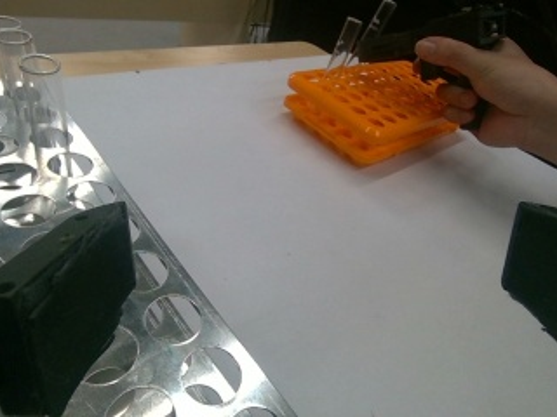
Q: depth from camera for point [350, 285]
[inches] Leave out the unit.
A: 10.1
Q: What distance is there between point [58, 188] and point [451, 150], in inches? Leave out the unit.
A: 17.3
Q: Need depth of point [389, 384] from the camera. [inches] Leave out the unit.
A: 8.2
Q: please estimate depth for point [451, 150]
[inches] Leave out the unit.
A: 18.3
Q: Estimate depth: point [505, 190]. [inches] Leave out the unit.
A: 16.5
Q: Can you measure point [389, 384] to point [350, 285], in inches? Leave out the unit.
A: 2.6
